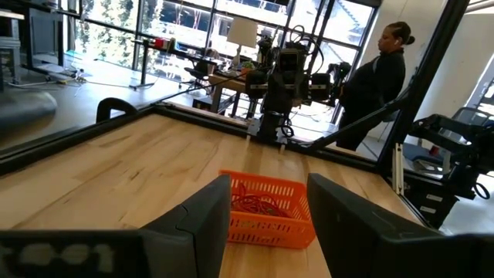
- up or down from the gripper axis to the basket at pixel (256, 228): Down.
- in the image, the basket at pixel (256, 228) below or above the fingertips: Below.
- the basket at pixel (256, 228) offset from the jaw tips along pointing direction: 17.6 centimeters.
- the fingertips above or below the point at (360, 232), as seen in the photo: Above.
